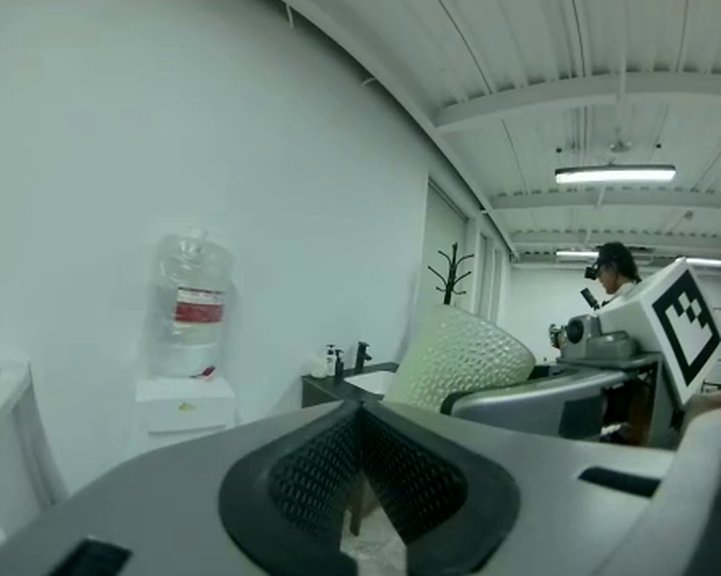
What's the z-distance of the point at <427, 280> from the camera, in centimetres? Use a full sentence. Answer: The z-distance from the camera to the point at <427, 280> is 230.2 cm.
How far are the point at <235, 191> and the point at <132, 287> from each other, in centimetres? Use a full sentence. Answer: Taking depth into account, the point at <235, 191> and the point at <132, 287> are 54.5 cm apart.
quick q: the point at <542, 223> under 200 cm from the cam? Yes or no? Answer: No
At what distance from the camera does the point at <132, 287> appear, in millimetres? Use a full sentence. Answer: From where the picture was taken, the point at <132, 287> is about 669 mm away.
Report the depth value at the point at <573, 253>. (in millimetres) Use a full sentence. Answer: From where the picture was taken, the point at <573, 253> is about 3720 mm away.
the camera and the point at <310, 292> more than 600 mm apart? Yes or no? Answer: Yes
